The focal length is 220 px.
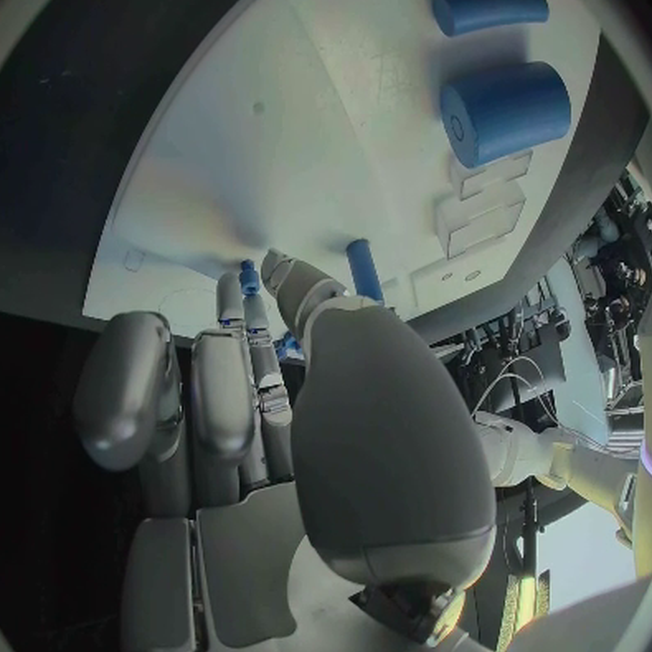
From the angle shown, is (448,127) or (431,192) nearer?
(448,127)

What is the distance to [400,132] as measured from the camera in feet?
0.311

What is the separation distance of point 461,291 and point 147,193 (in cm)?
36.3

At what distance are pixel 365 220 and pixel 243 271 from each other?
8.5cm

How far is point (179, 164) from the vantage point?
76mm

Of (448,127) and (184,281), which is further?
(184,281)

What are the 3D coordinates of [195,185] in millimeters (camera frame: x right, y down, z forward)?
(-62, -56, 89)

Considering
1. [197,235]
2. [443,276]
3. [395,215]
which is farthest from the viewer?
[443,276]

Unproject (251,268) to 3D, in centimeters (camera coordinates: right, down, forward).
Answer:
(-4.5, -2.9, 13.1)

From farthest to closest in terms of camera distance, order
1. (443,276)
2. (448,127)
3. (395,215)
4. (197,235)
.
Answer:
1. (443,276)
2. (395,215)
3. (197,235)
4. (448,127)

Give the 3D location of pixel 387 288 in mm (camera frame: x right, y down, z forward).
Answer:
(67, -34, 239)

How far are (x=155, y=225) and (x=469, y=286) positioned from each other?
0.365 metres

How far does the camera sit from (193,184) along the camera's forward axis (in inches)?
3.46

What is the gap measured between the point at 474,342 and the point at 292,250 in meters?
1.535

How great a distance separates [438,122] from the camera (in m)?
0.091

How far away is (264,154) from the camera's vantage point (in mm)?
90

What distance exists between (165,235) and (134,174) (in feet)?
0.129

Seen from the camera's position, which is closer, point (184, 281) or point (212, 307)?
point (184, 281)

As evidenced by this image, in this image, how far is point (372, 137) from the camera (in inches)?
3.76

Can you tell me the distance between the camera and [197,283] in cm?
15.1

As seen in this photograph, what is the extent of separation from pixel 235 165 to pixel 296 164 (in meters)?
0.029

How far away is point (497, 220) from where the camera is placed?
0.141 meters

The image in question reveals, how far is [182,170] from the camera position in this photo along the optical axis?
3.15 inches
